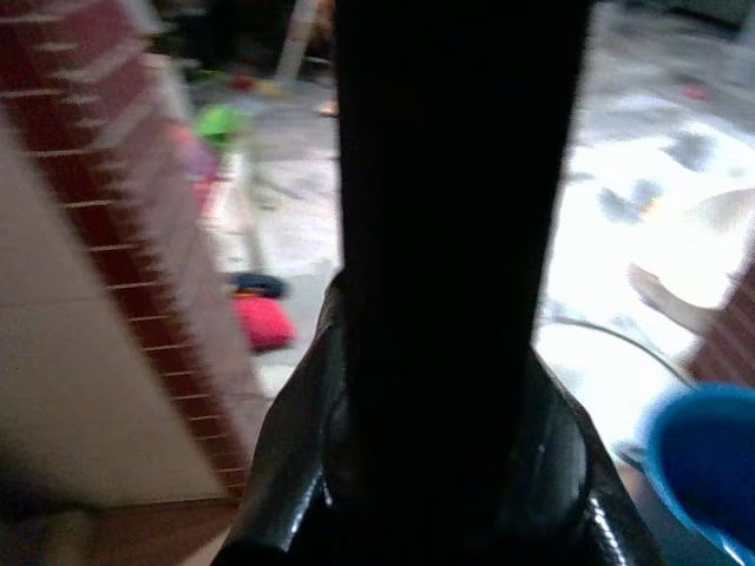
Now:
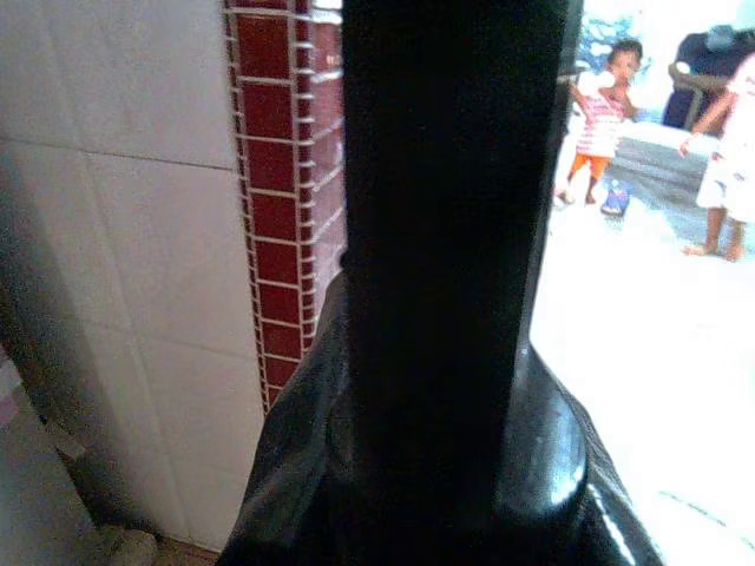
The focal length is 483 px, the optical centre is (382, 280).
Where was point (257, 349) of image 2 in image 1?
[95, 289]
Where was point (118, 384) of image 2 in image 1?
out of view
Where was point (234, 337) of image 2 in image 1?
[67, 285]
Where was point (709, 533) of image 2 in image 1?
[596, 339]
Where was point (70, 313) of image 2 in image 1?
out of view
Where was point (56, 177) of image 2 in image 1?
out of view
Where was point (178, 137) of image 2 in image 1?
out of view
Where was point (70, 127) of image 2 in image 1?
out of view
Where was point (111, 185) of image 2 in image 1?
out of view
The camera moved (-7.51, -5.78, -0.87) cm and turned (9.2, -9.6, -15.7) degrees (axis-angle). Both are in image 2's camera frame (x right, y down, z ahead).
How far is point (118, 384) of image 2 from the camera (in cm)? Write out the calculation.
In image 1: out of view, so can't triangulate
Depth ≈ 70.8 cm
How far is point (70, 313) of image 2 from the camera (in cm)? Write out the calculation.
In image 1: out of view, so can't triangulate
Depth ≈ 63.2 cm
